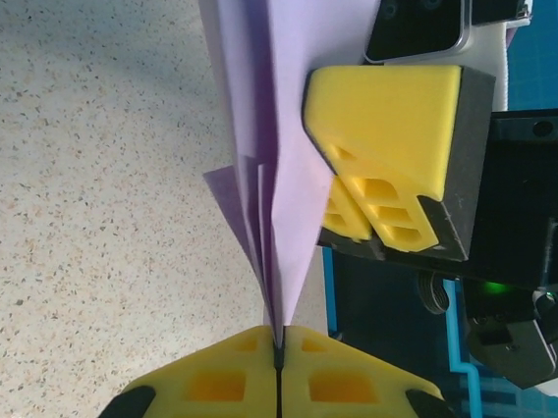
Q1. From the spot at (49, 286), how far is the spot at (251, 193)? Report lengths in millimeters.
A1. Straight line: 210 millimeters.

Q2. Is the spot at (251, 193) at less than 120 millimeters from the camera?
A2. Yes

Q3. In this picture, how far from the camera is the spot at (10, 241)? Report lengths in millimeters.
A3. It's about 211 millimeters away.

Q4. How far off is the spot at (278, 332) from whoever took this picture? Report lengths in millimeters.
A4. That's 82 millimeters.

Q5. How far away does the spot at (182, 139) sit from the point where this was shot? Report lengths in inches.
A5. Roughly 14.1 inches.

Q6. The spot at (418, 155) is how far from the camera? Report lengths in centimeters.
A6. Maybe 9.0 centimeters.

